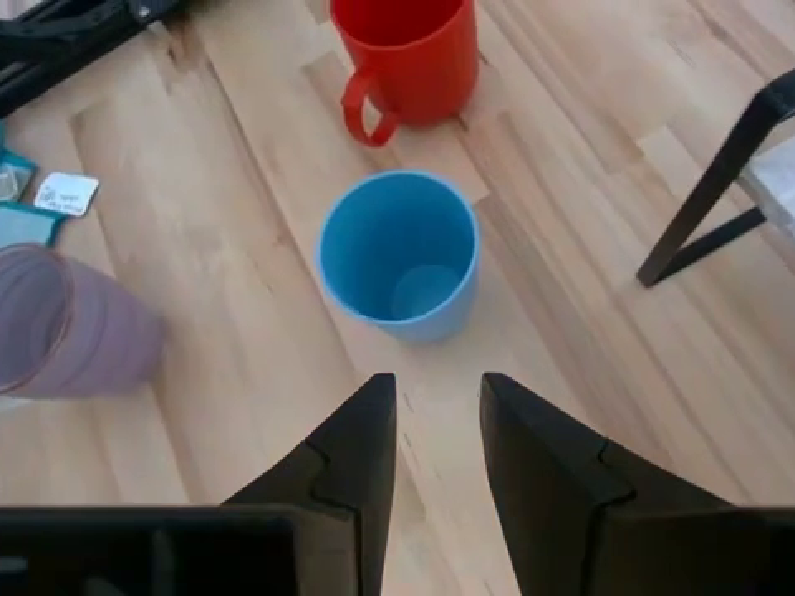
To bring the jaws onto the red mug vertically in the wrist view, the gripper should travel 9cm up.
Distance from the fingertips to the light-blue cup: 22cm.
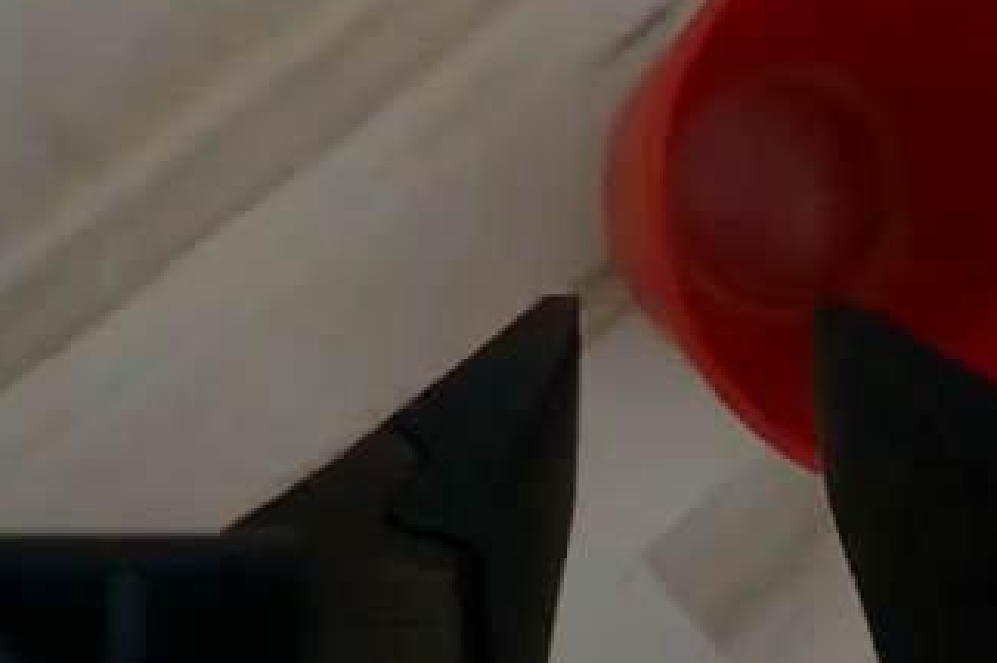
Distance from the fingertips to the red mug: 12cm.
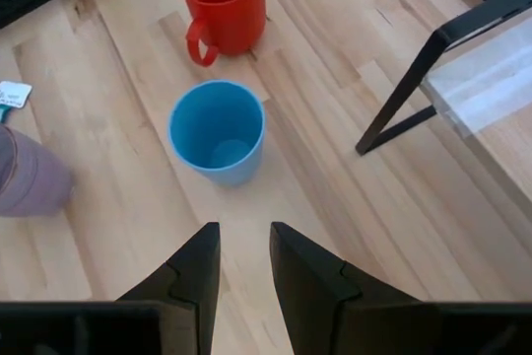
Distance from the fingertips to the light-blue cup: 22cm.
